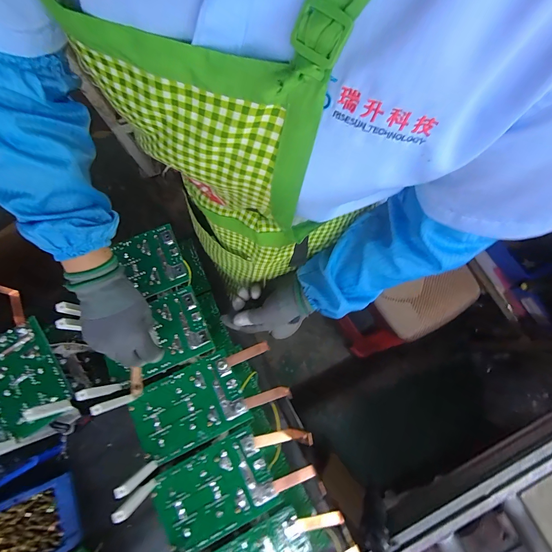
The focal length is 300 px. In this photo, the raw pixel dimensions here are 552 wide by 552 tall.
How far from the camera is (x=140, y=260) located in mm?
508

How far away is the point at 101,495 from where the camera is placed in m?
0.534

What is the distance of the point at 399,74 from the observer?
149 mm

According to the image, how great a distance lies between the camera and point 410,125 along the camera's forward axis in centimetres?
16.6

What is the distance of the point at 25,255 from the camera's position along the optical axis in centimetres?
115.9

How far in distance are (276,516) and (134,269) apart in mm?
432

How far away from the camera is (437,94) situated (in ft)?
0.488

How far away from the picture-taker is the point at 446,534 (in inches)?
20.64

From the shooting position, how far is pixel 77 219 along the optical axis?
323 millimetres

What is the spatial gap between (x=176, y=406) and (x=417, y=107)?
1.546 ft

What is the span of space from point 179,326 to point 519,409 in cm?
125.0

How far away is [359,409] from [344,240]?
1044 millimetres

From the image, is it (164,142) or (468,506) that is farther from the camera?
(468,506)

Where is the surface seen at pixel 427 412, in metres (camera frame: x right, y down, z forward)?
(0.613, 0.552, 1.200)

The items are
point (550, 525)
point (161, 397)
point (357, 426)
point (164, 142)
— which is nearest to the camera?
point (164, 142)

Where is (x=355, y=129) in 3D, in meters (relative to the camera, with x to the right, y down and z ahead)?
(0.047, -0.087, 0.176)

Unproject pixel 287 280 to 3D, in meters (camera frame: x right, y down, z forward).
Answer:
(0.019, 0.007, 0.491)

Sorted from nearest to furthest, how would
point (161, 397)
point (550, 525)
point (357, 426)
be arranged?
point (161, 397) < point (550, 525) < point (357, 426)

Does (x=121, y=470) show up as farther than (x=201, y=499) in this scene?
Yes

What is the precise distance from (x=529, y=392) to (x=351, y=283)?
1112 mm

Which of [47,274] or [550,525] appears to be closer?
[550,525]

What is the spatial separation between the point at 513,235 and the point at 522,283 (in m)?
0.855

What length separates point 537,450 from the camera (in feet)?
1.811
